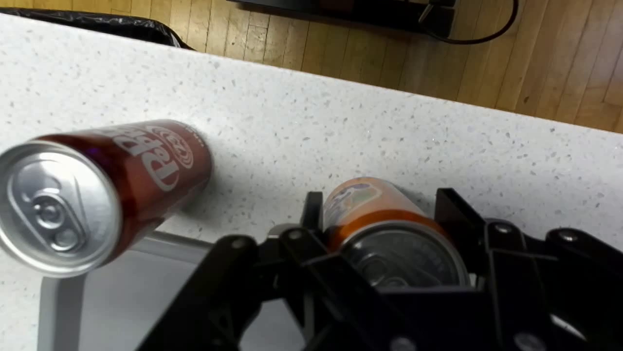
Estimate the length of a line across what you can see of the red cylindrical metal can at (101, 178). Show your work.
Real size ~ 5.7 cm
Endpoints: (95, 129), (113, 258)
Size in pixels = sqrt((113 - 95)**2 + (258 - 129)**2) = 130 px
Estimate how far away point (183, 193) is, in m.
0.195
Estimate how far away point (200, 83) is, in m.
0.229
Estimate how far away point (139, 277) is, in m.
0.256
